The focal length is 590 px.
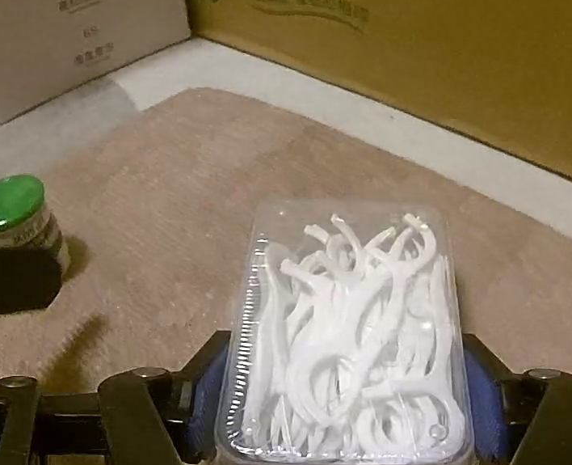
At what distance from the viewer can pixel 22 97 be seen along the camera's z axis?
0.971ft

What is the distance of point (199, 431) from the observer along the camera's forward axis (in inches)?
3.97

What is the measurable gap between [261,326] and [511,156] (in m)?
0.15

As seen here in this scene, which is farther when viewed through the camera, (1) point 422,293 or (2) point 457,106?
(2) point 457,106

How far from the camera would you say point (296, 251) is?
0.486 feet

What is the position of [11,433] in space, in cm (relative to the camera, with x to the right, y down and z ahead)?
(-3.9, 2.8, 7.5)

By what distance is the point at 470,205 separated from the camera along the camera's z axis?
0.699 ft

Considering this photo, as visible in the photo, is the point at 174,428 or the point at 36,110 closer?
the point at 174,428

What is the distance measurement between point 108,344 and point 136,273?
0.102 ft

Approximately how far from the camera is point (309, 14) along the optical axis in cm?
27.4

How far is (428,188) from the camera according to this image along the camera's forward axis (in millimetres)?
223

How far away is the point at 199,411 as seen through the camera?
4.04 inches

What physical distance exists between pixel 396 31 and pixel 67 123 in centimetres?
16.5

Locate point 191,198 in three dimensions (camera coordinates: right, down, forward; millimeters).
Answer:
(-37, -13, 233)

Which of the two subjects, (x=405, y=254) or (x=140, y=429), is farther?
(x=405, y=254)

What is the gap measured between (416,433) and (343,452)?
0.047 ft

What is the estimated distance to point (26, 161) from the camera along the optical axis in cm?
26.6

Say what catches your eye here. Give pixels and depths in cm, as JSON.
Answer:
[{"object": "jar", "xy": [16, 213], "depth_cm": 18.7}]
